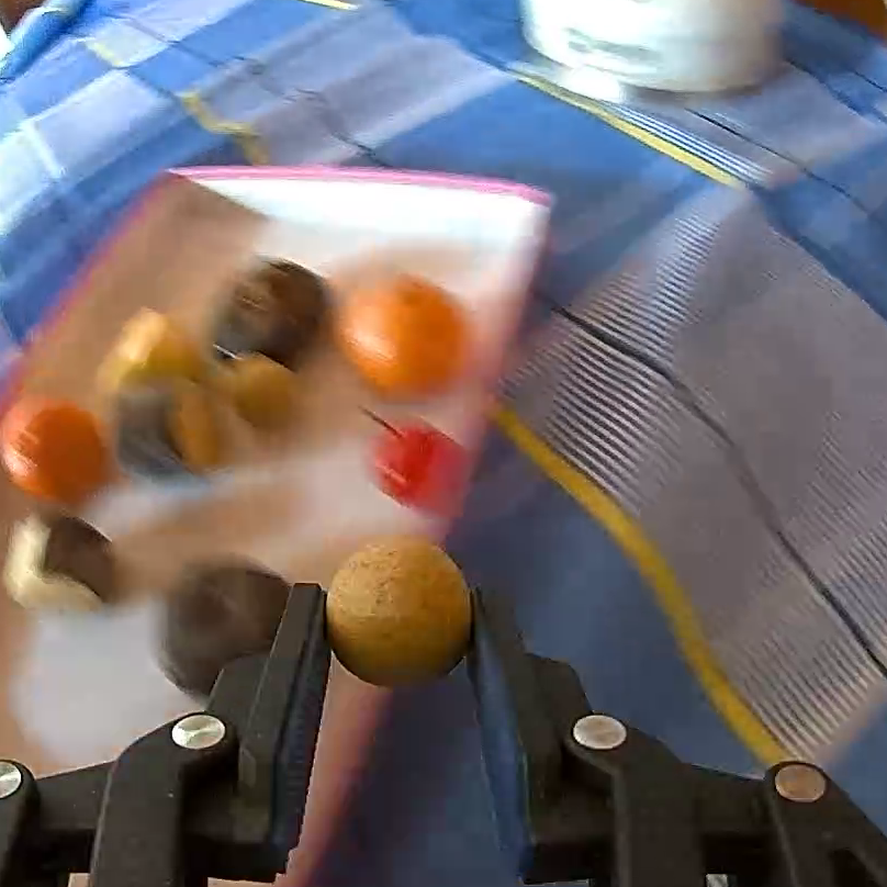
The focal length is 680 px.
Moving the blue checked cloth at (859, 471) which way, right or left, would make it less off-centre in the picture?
left
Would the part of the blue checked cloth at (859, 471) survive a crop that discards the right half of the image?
no
